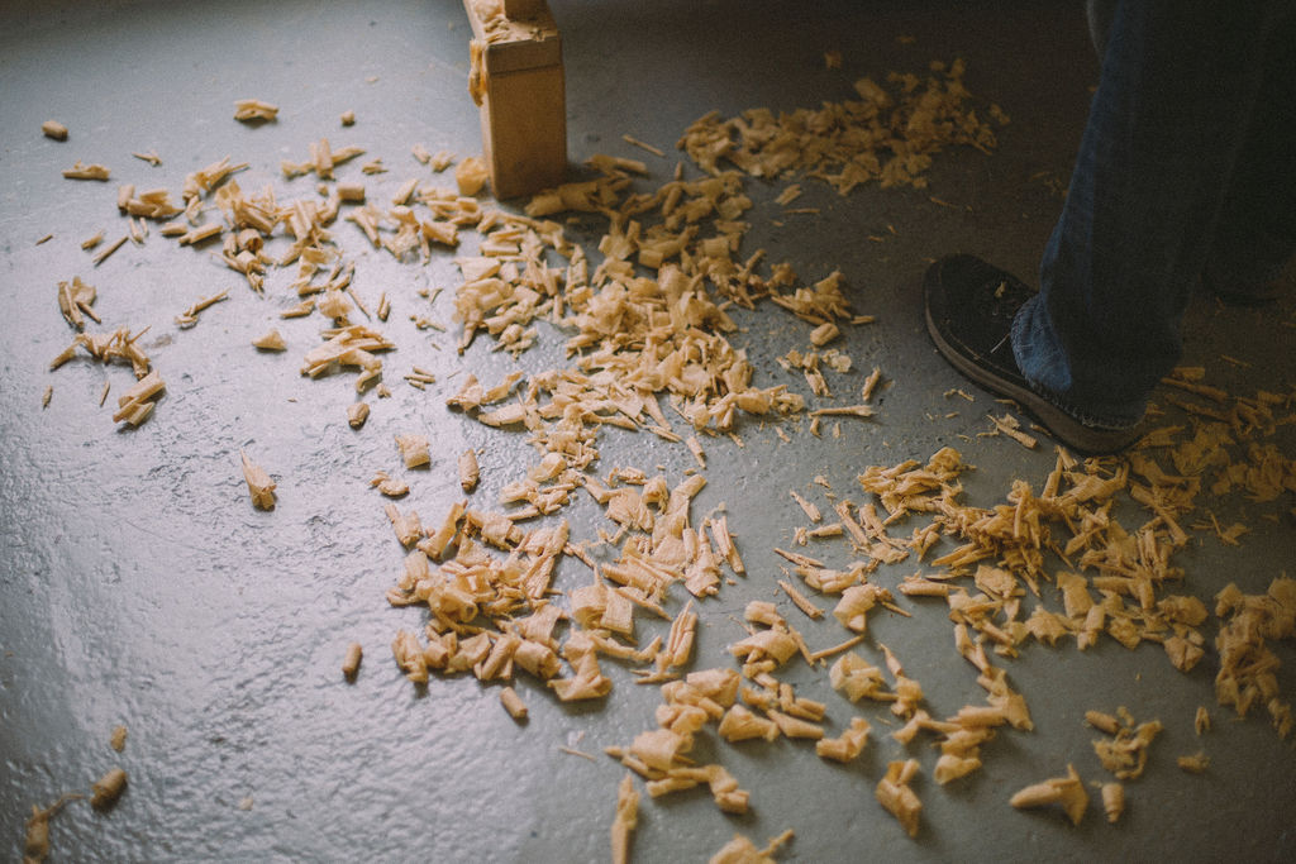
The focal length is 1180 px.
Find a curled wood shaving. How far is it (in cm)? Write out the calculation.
Pixel: (1056, 796)
Opposite edges: (1009, 800), (1087, 796)
Span in pixels = sqrt((1087 - 1009)^2 + (800 - 796)^2) = 78 px
True span: about 6.8 cm
Distance = focal length * true span / span in pixels = 1180 * 6.8 / 78 = 102.9 cm
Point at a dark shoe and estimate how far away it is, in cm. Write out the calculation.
Pixel: (987, 345)
Opposite edges: (930, 266), (1094, 452)
Span in pixels = sqrt((1094 - 930)^2 + (452 - 266)^2) = 248 px
True span: about 27.9 cm
Distance = focal length * true span / span in pixels = 1180 * 27.9 / 248 = 132.8 cm
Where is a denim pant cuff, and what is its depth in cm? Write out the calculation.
Pixel: (1058, 373)
Opposite edges: (1013, 319), (1116, 429)
Span in pixels = sqrt((1116 - 1013)^2 + (429 - 319)^2) = 151 px
True span: about 15.7 cm
Distance = focal length * true span / span in pixels = 1180 * 15.7 / 151 = 122.7 cm
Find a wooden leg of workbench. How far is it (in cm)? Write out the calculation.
Pixel: (525, 129)
Opposite edges: (522, 195), (528, 68)
Span in pixels = sqrt((528 - 522)^2 + (195 - 68)^2) = 127 px
True span: about 15.3 cm
Distance = focal length * true span / span in pixels = 1180 * 15.3 / 127 = 142.2 cm
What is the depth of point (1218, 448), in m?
1.256
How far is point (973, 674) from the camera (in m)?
1.084
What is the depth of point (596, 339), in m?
1.335
